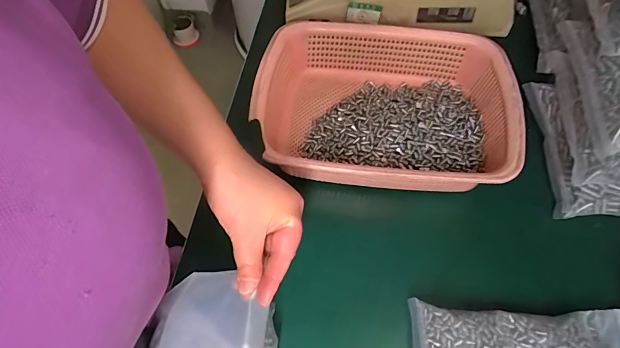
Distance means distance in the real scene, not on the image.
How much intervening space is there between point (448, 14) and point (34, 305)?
0.56 m

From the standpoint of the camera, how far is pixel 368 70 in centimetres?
55.2

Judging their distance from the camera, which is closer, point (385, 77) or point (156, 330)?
point (156, 330)

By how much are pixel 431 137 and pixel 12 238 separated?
16.04 inches

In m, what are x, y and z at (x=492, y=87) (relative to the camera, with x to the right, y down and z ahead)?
(0.224, -0.107, 0.479)

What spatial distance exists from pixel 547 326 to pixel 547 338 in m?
0.01

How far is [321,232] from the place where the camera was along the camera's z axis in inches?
19.14

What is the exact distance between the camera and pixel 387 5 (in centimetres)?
53.5

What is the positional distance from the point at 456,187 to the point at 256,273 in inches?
9.82

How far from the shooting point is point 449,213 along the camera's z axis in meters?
0.47

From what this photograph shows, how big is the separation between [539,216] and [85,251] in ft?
1.48

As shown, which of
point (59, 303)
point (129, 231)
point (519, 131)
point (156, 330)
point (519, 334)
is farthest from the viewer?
point (519, 131)

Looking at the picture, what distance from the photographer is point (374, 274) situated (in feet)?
1.55

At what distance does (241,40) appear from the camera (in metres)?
1.68

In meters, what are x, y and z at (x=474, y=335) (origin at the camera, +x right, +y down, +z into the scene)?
(0.149, 0.147, 0.355)

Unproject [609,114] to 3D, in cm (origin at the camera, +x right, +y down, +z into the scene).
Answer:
(29.6, -5.9, 38.6)

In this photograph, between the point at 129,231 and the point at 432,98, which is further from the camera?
the point at 432,98

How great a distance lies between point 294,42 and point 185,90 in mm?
255

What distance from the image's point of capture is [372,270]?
1.559ft

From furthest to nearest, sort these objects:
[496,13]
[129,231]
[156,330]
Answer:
1. [496,13]
2. [156,330]
3. [129,231]

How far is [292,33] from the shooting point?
50.7cm

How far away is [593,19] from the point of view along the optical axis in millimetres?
438
